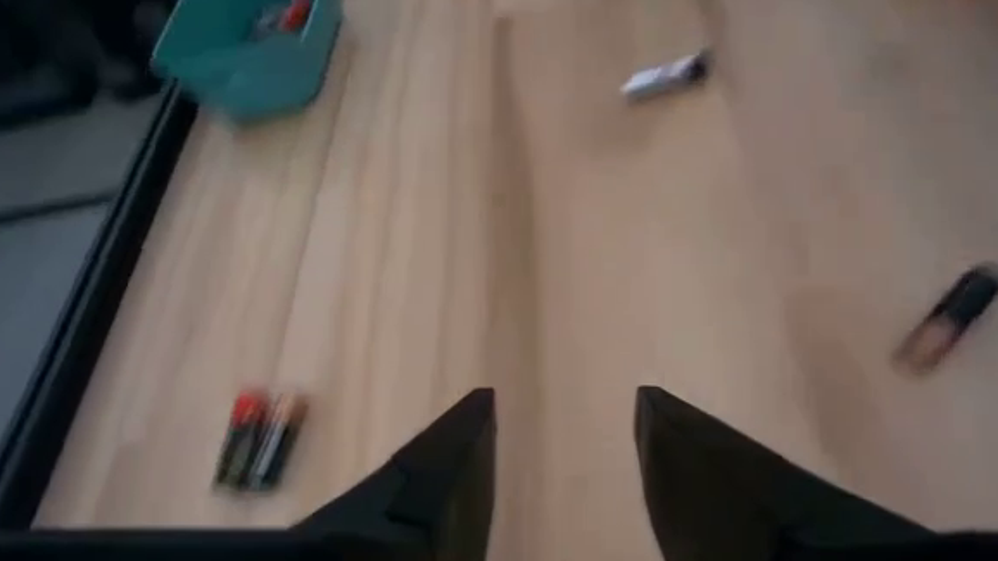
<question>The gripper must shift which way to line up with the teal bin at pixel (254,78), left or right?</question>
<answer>Left</answer>
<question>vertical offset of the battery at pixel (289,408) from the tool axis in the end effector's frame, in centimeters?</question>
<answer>7.9 cm down</answer>
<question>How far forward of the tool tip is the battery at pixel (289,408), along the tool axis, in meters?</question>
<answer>Around 0.143 m</answer>
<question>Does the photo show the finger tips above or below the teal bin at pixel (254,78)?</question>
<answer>Below</answer>
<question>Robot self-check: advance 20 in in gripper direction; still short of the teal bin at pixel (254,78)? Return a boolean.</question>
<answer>False</answer>
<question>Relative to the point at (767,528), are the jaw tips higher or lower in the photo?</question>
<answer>Higher</answer>
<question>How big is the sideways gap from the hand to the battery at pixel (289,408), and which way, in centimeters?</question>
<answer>11.8 cm to the left</answer>
